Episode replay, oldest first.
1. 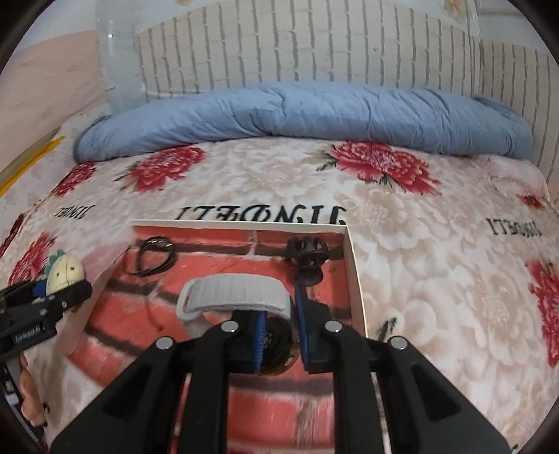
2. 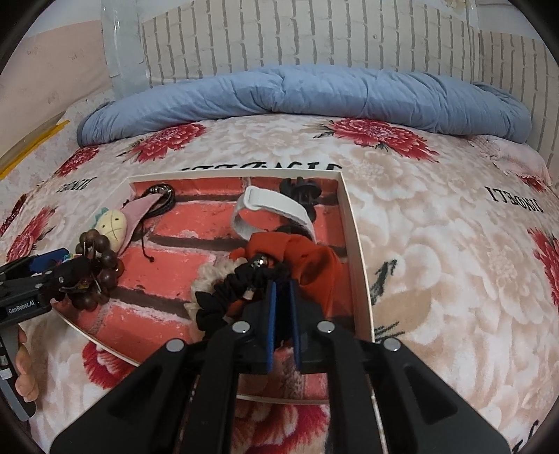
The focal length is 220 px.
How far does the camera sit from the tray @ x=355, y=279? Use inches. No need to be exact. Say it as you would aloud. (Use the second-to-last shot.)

eight inches

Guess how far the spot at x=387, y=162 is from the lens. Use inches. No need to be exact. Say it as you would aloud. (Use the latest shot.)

twelve inches

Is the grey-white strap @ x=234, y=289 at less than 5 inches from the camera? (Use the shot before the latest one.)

yep

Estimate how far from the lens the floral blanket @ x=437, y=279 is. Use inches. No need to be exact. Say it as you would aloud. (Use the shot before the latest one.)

eight inches

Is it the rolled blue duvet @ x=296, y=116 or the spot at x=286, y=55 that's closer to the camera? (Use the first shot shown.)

the rolled blue duvet @ x=296, y=116

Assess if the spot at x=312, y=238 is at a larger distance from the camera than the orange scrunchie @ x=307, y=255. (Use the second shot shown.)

yep

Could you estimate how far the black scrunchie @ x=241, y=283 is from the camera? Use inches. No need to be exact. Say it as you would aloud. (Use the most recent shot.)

five inches

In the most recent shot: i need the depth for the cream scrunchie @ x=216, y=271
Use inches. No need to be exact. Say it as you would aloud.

five inches

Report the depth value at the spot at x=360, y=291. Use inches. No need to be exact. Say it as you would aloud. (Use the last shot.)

six inches

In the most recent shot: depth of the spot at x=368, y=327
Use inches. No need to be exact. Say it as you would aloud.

five inches

